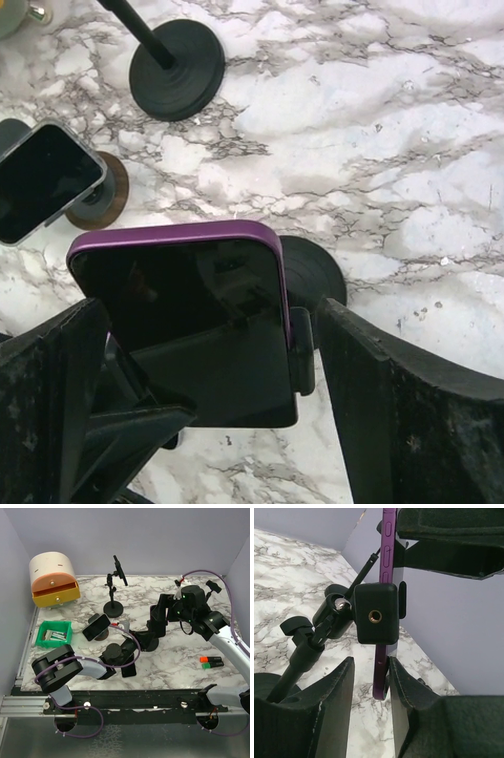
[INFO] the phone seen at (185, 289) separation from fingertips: 1.2 centimeters.
